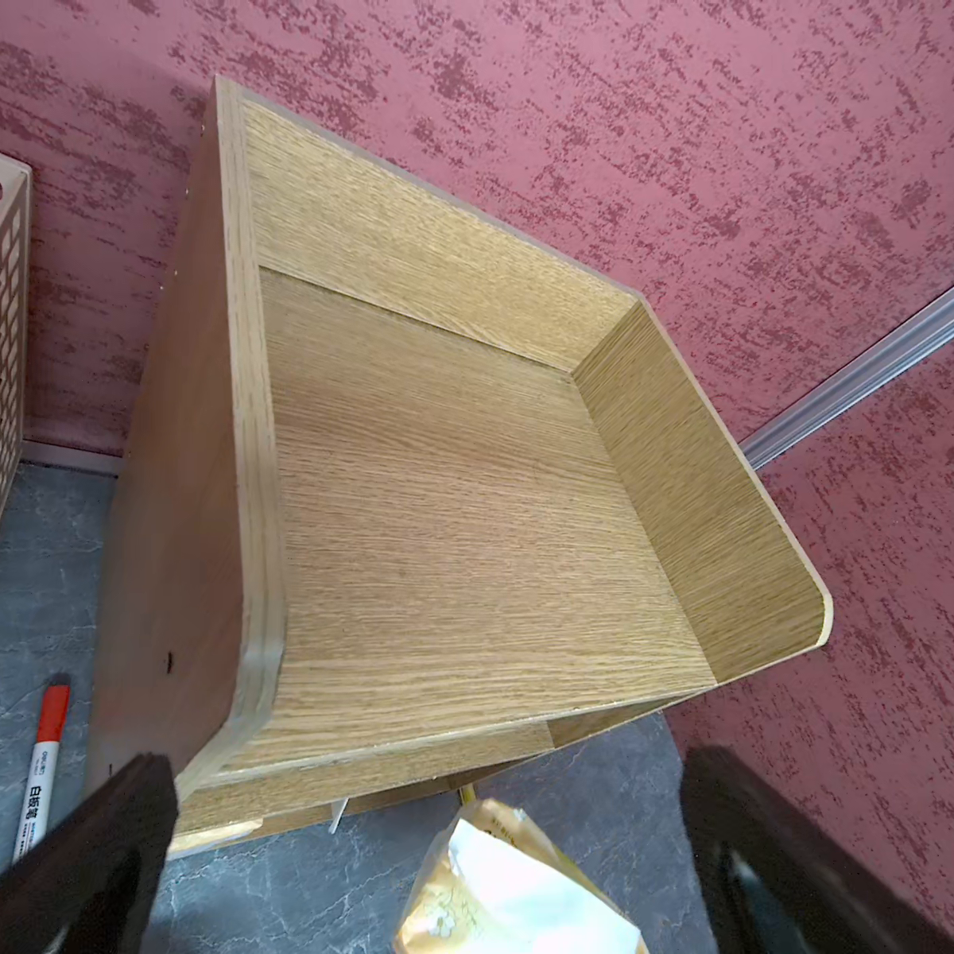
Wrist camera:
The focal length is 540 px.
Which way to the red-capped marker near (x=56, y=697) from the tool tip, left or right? Left.
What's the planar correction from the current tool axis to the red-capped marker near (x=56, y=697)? Left by 283 mm, down by 238 mm.
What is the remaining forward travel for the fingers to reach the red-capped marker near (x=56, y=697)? 229 mm.
